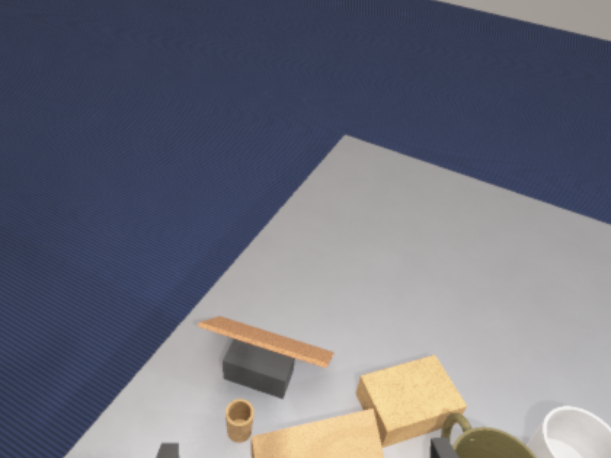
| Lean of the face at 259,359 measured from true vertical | 90° |
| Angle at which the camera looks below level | 43° |
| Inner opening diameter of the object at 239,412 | 1 inch |
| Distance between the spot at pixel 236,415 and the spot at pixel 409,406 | 8 inches |
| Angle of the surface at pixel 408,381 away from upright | 90° |
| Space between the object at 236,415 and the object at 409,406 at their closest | 5 inches |
